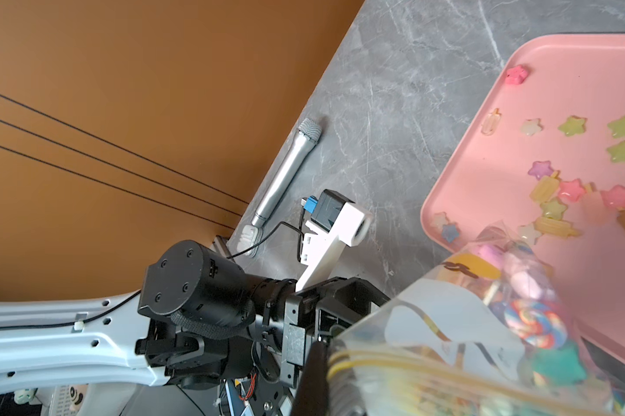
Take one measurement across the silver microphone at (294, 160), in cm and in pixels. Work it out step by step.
Real size ≈ 22.8 cm
Edges: (260, 227), (314, 122)
Size in pixels = sqrt((314 - 260)^2 + (227 - 122)^2) = 118 px
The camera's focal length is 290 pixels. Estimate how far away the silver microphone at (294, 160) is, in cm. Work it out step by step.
Distance = focal length * real size / size in pixels = 290 * 22.8 / 118 = 56.0 cm
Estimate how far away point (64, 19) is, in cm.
45.8
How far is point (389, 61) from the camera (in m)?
0.540
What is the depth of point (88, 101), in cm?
50.9
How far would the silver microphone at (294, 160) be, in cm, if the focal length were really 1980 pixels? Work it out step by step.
Distance = focal length * real size / size in pixels = 1980 * 22.8 / 118 = 382.6 cm
